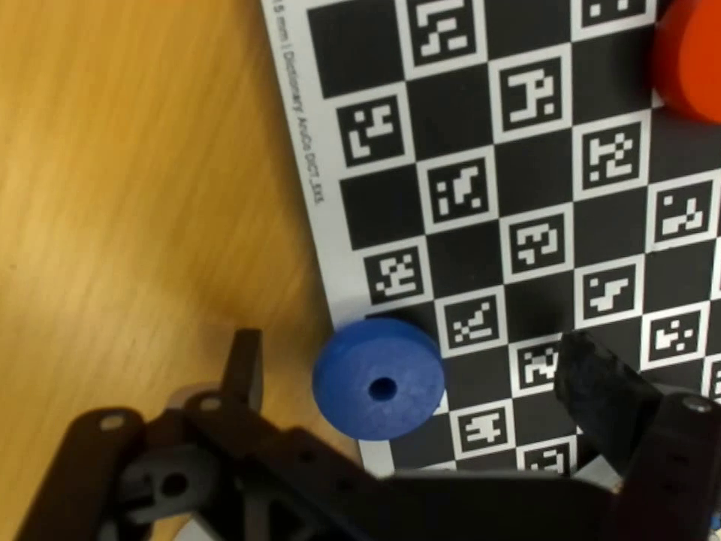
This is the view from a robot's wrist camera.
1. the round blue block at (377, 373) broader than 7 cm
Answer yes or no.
no
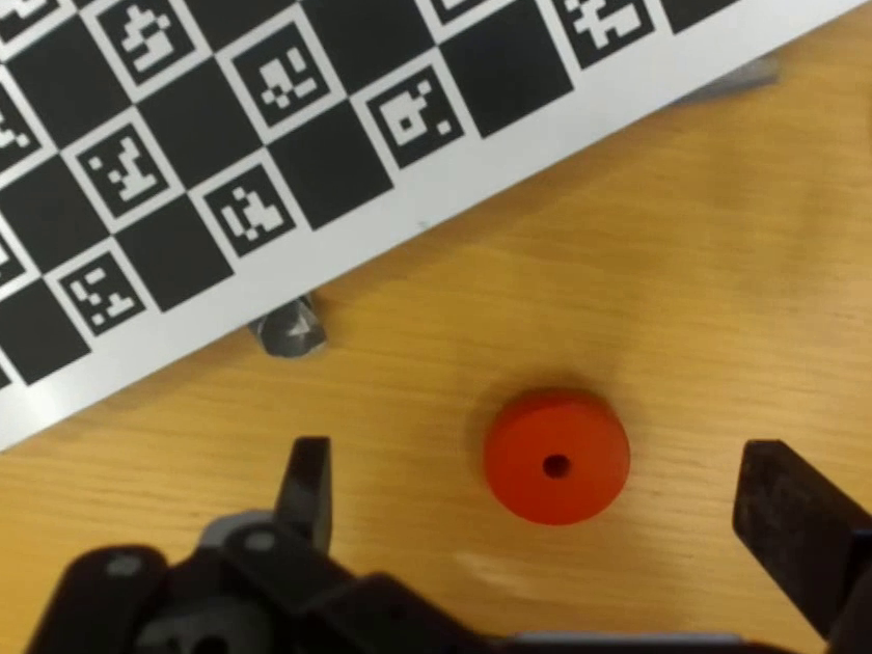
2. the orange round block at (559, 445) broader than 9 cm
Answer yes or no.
no
